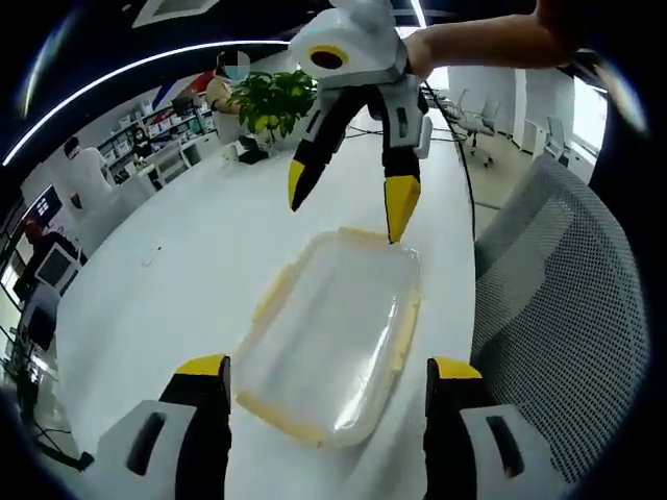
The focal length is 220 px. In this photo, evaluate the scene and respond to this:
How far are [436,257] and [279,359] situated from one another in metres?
0.23

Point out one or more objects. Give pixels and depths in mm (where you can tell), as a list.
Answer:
- clear plastic food container (331, 333)
- white table (177, 271): 324 mm
- yellow latches (404, 328): 208 mm

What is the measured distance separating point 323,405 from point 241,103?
2.749ft

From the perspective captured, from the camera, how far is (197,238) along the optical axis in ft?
1.28

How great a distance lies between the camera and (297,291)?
263 mm

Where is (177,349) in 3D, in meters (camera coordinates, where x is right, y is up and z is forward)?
(-0.197, -0.119, 0.215)

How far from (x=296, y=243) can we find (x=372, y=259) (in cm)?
11.7

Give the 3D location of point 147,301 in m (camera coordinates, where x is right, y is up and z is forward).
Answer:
(-0.320, -0.078, 0.281)

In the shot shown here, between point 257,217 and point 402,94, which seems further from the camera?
point 257,217

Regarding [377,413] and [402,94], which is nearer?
[402,94]

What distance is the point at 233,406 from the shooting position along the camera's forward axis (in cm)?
16.5

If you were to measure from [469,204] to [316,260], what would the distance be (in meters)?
0.30

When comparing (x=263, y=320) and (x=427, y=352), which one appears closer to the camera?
(x=427, y=352)

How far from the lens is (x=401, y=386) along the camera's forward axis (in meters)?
0.17

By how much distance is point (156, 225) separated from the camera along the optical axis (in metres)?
0.49

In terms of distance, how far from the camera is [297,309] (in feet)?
0.80

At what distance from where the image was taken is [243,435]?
0.14 metres

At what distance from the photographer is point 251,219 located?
0.40 meters
